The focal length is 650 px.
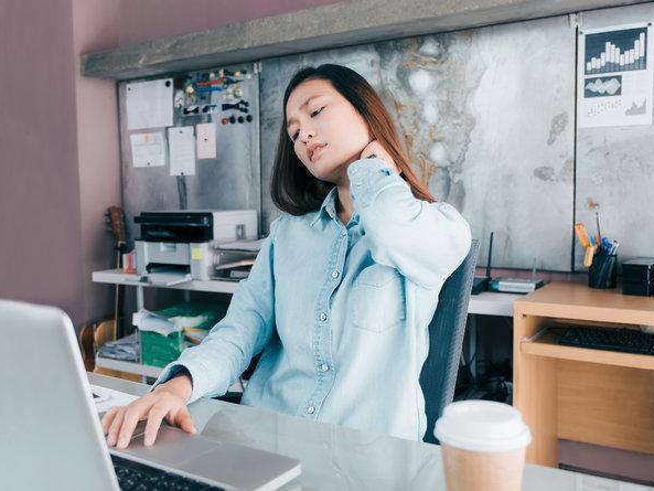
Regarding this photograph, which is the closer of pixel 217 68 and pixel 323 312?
pixel 323 312

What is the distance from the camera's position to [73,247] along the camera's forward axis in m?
3.33

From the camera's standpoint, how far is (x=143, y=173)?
3429 mm

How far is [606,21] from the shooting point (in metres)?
2.21

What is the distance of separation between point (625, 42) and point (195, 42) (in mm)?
1727

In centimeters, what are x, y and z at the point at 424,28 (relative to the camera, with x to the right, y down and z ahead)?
(36, -81, 242)

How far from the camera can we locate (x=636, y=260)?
6.87 feet

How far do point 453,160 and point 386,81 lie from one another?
44 centimetres

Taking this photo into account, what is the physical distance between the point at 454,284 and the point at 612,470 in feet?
5.48

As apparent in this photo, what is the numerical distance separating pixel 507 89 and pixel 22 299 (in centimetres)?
264

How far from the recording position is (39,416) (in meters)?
0.54

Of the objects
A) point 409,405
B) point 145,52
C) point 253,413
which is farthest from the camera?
point 145,52

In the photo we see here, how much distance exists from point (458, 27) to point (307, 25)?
58 centimetres

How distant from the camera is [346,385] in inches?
46.0

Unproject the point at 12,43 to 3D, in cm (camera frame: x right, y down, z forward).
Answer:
(-162, -104, 337)

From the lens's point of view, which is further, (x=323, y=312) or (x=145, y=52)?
(x=145, y=52)

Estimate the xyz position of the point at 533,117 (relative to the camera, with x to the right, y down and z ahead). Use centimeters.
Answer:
(75, -46, 237)

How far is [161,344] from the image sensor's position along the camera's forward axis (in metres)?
2.80

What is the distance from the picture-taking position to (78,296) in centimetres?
334

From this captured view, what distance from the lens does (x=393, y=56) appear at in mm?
2627

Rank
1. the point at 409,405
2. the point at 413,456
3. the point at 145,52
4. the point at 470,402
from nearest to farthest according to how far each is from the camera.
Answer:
the point at 470,402
the point at 413,456
the point at 409,405
the point at 145,52

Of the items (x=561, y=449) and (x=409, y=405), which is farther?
(x=561, y=449)

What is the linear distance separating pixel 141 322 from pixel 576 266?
1.76 meters
